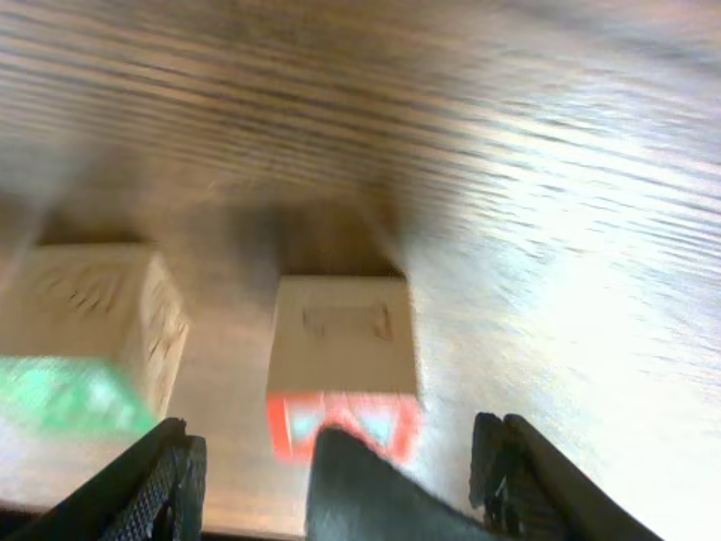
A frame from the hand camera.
Q1. Distance between the surface at (652,438) and the surface at (499,238) please
A1. Best guess: 117 millimetres.

Q2. Distance between the surface at (371,203) and the surface at (415,392) please
A2. Best guess: 35 millimetres.

Q3. Distance between the surface at (493,478) and the surface at (161,341) please
A3. Best guess: 70 millimetres.

